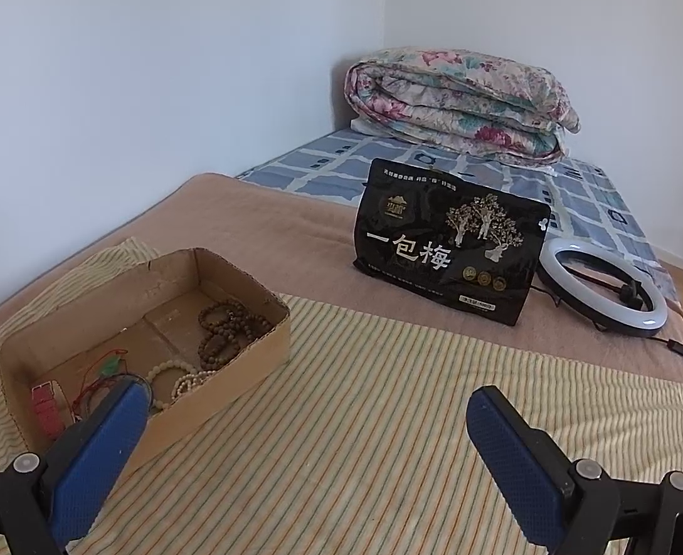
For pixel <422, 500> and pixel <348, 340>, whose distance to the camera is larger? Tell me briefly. That's pixel <348, 340>.
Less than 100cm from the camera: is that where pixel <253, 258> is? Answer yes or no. yes
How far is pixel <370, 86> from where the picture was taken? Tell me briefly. The camera is 112.7cm from pixel <370, 86>.
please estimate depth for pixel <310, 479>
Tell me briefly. 27.6cm, roughly.
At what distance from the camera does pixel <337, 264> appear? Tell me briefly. Around 53.5cm.
